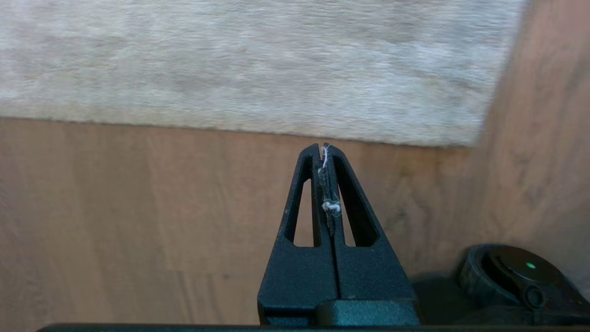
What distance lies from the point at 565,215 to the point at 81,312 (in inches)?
36.13

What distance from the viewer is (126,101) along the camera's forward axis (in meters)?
0.421

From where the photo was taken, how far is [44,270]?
0.575 metres

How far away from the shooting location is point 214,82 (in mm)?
405

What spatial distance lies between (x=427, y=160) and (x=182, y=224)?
41.0 cm

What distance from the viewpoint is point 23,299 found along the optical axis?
60.8 cm

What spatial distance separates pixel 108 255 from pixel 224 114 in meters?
0.367

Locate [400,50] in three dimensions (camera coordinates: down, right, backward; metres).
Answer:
(-0.153, 0.132, -0.377)

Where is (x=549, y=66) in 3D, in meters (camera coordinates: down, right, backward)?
(-0.138, 0.332, -0.387)

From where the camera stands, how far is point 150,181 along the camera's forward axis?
48.3 centimetres

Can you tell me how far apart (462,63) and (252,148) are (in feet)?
0.996

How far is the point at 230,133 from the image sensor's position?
1.449 ft

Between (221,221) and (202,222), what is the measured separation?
0.113 feet

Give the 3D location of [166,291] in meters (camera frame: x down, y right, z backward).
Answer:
(0.233, -0.251, -0.581)

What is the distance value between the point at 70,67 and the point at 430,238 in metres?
0.602

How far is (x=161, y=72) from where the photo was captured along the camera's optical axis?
1.320 ft

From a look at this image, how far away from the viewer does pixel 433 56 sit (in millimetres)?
377

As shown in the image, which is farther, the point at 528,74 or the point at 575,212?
the point at 575,212

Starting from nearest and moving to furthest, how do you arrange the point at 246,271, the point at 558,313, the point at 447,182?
1. the point at 558,313
2. the point at 447,182
3. the point at 246,271

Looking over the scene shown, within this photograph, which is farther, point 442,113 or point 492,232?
point 492,232

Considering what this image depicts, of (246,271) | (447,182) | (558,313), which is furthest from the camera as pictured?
(246,271)

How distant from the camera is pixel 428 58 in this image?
0.378 metres

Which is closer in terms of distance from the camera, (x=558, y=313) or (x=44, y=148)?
(x=558, y=313)
